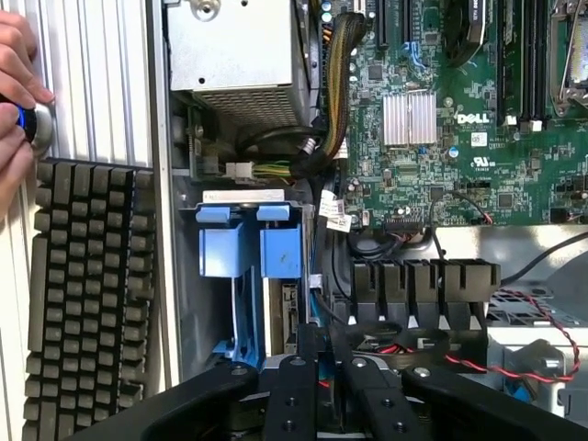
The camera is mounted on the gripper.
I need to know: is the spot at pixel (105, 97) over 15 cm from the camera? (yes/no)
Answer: Yes.
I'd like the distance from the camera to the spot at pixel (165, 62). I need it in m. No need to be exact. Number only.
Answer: 0.19
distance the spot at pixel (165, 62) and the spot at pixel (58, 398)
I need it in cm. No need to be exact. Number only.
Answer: 36
